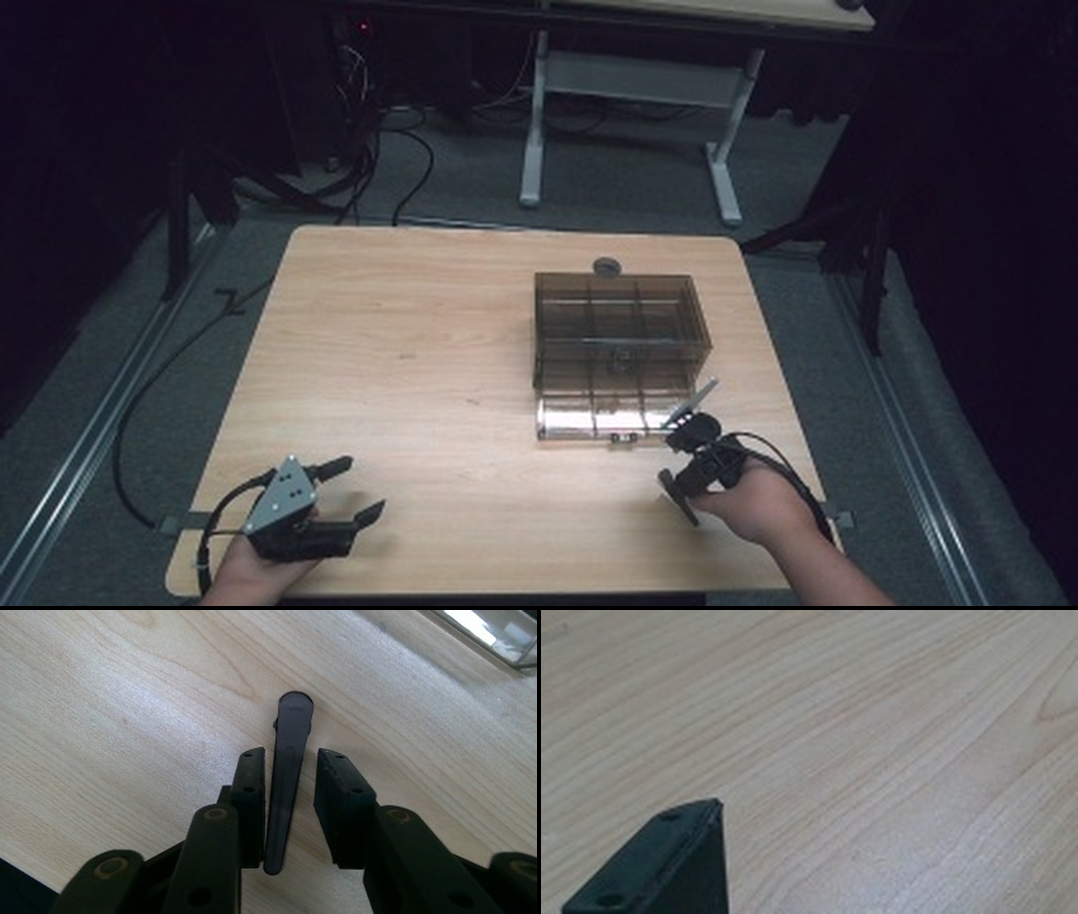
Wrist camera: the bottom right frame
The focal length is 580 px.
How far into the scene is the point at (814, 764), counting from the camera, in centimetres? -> The camera is 18.5 centimetres from the point at (814, 764).
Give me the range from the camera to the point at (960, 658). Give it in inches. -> It's roughly 9.0 inches from the lens.
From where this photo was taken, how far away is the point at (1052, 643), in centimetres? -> 23.3 centimetres, roughly.
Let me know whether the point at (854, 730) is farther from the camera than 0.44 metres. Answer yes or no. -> No
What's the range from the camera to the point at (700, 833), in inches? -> Estimated at 3.4 inches.
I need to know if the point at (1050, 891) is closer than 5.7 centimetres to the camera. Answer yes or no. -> No
